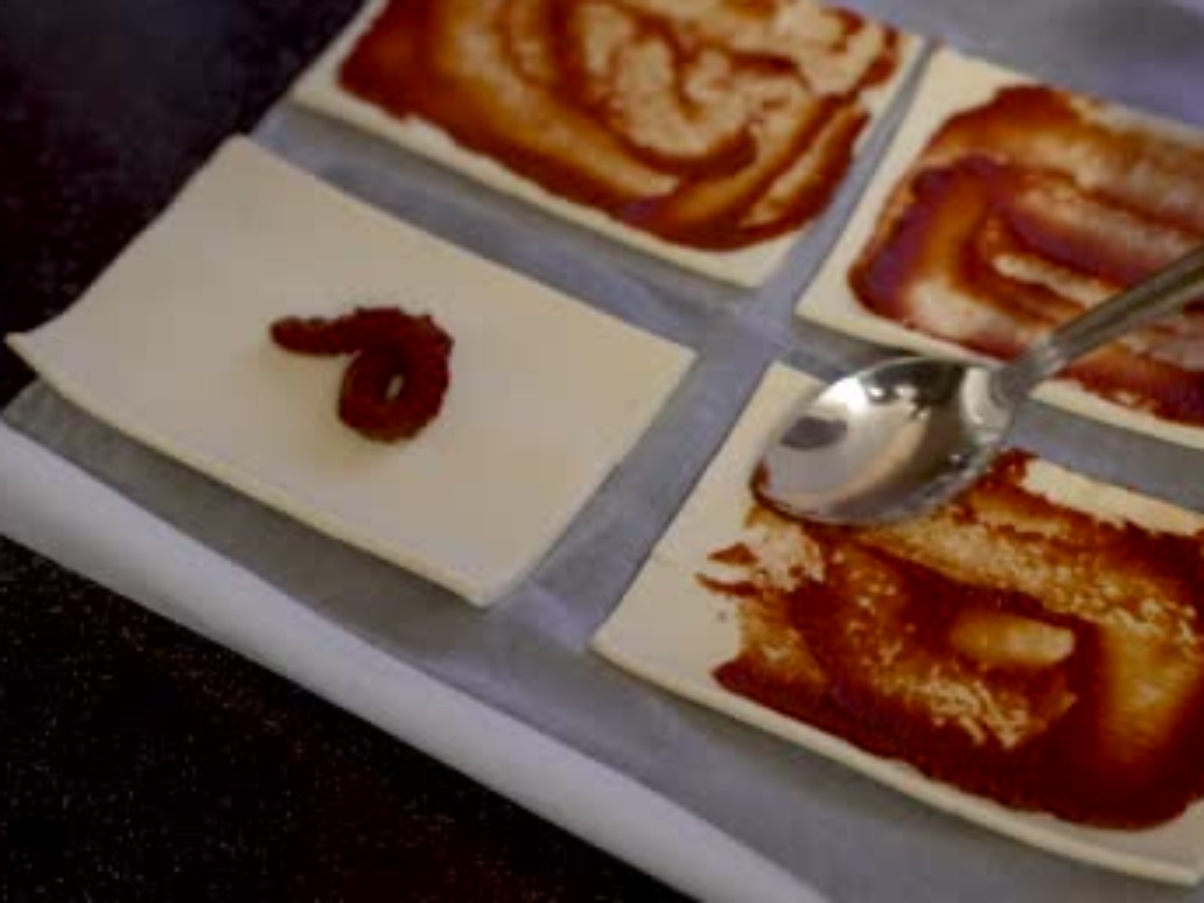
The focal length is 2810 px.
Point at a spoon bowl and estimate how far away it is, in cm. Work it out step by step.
Location: (887, 442)
Edge pixels: (757, 491), (1002, 404)
Size in pixels = sqrt((1002 - 757)^2 + (491 - 404)^2) = 260 px
Actual size: about 5.2 cm
Distance = focal length * actual size / size in pixels = 2810 * 5.2 / 260 = 56.2 cm
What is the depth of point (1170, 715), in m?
0.521
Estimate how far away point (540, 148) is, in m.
0.616
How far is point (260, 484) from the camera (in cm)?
55.2
